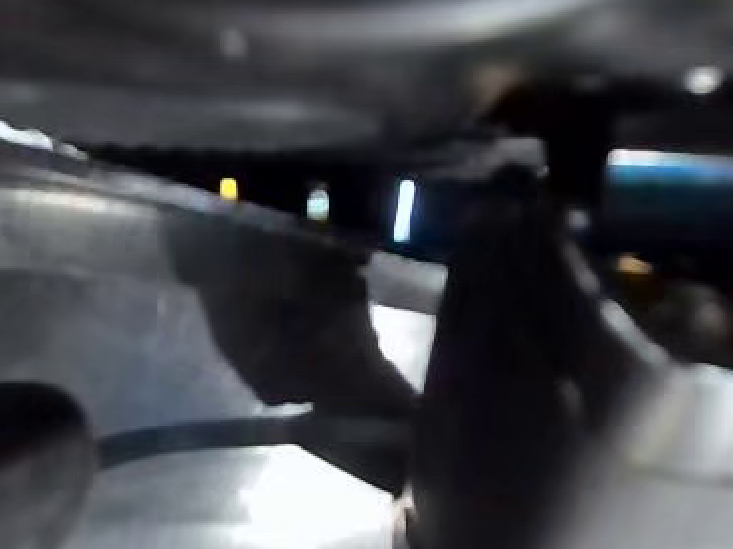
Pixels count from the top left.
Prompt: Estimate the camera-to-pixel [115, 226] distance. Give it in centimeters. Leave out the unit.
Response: 8.8

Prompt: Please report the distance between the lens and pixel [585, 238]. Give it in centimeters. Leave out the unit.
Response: 4.7

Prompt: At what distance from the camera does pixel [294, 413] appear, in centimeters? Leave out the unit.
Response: 11.6

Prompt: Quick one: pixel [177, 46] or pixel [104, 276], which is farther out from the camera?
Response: pixel [104, 276]

